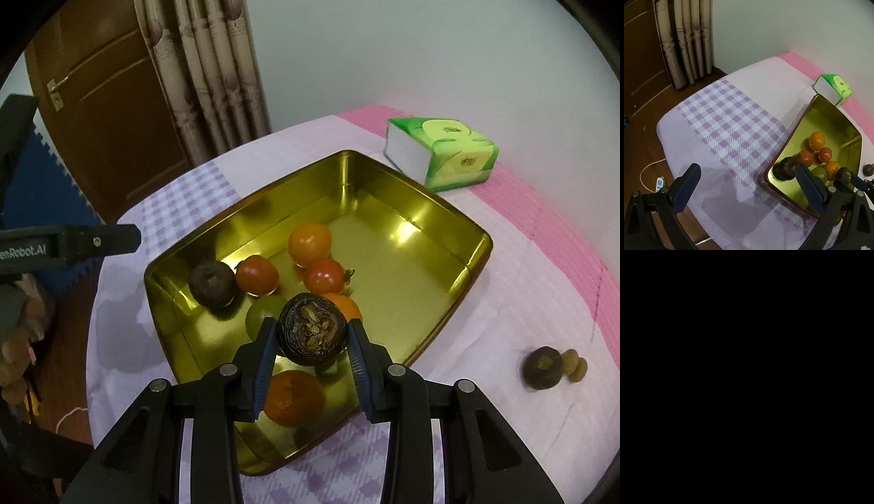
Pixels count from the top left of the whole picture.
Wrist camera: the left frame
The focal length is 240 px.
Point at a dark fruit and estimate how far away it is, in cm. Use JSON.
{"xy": [311, 329], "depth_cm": 10.6}
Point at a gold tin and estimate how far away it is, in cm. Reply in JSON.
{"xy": [445, 207], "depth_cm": 17.9}
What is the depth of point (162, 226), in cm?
26.7
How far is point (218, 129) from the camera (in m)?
0.88
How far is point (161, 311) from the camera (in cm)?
16.0
